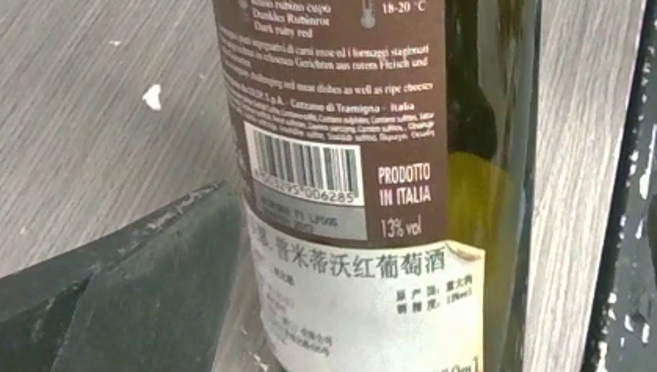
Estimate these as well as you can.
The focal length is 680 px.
- camera-to-surface at (x=610, y=25) distance: 32.2 cm
- camera-to-surface at (x=101, y=341) distance: 10.2 cm
- camera-to-surface at (x=0, y=66) distance: 26.5 cm
